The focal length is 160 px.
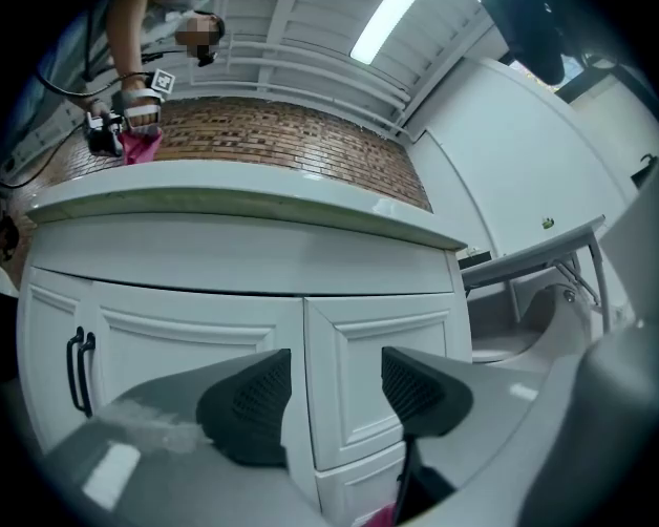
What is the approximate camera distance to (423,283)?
0.237m

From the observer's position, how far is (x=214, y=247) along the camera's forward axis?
150mm

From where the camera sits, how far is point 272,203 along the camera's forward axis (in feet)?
0.520

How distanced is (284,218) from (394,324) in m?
0.195

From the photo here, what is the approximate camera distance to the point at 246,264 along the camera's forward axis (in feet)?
0.515

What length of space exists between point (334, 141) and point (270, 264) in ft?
4.446

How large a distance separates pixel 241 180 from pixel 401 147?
82.87 inches

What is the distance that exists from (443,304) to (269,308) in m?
0.277

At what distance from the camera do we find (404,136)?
1.593 m

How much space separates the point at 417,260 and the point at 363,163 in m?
1.181

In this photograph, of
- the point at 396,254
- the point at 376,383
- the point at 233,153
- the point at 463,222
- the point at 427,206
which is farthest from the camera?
the point at 427,206

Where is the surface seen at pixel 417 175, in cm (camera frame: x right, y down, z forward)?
(90.6, -91.7, 140.2)

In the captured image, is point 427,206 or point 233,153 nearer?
point 233,153

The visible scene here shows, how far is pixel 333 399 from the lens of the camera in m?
0.143

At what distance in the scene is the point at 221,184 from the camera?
131 mm

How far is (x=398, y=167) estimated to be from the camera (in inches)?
51.44

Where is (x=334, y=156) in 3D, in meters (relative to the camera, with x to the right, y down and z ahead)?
(0.032, -0.768, 1.017)

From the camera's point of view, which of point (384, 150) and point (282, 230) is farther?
point (384, 150)

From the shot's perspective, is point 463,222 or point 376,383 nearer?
point 376,383

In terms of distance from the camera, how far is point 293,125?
3.271ft

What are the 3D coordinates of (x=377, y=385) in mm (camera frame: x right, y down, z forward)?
(61, 157, 167)

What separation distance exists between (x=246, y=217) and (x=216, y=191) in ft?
0.149

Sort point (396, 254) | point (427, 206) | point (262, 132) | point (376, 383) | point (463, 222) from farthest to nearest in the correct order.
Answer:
point (427, 206) > point (463, 222) > point (262, 132) > point (396, 254) > point (376, 383)
